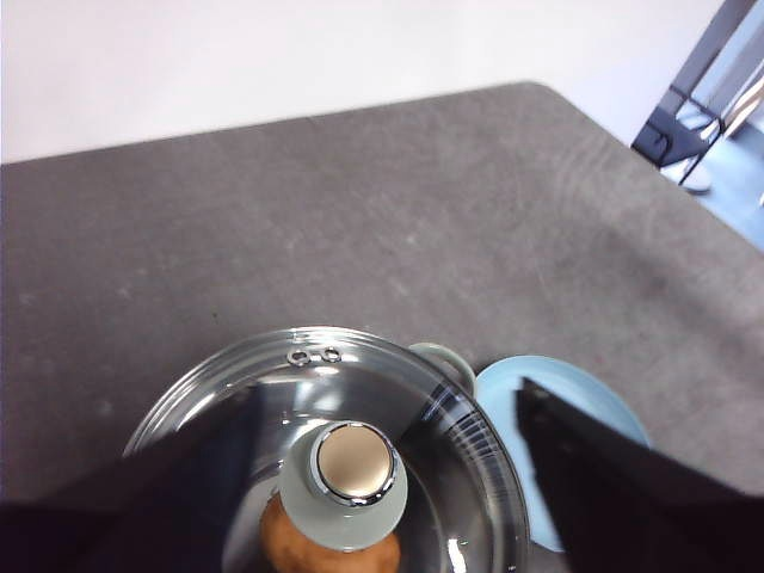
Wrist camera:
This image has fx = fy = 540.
(1) Report fingertip-to-lid at (334,407) range. Round it.
Solution: Estimated at 11 inches.
(2) Work out how the tool tip must move in its own frame to touch the pale green knob at (346,485). Round it.
Solution: Looks like 1 inch left, 5 inches down and 4 inches forward.
